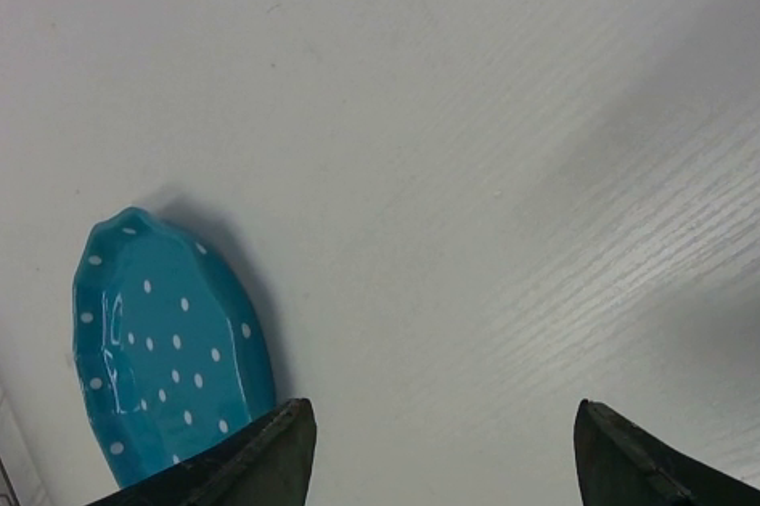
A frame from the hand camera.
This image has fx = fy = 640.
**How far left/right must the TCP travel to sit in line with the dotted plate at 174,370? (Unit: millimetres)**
159 mm left

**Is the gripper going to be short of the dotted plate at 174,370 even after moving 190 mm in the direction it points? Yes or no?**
no

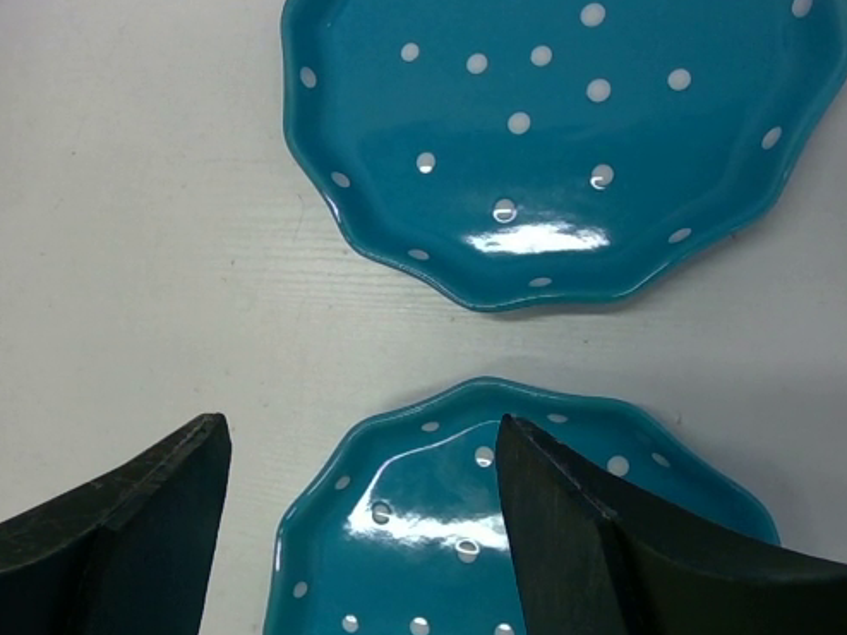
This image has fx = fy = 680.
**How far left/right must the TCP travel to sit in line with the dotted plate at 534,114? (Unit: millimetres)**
64 mm right

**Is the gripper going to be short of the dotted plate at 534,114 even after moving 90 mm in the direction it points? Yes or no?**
yes

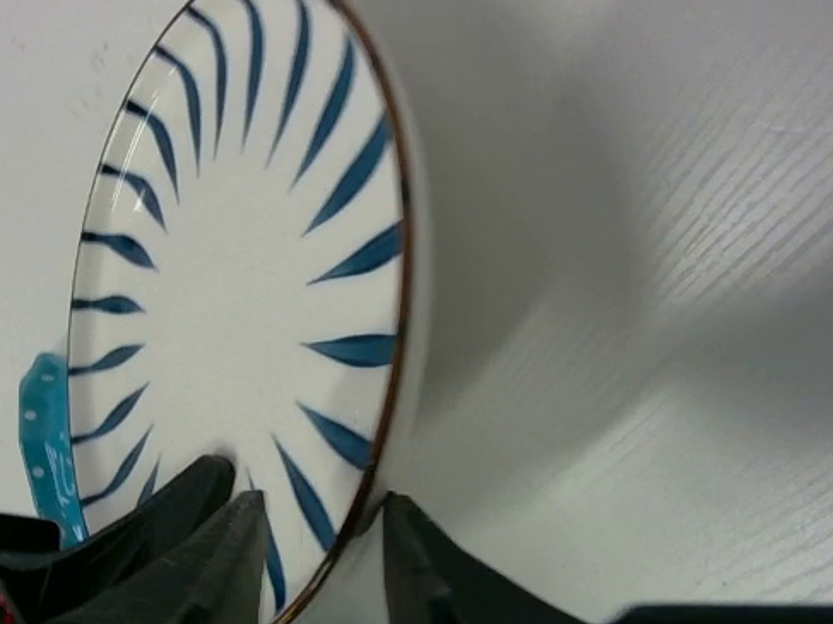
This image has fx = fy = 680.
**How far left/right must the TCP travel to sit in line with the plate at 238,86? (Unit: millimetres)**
27 mm left

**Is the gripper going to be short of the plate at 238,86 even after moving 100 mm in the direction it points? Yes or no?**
yes

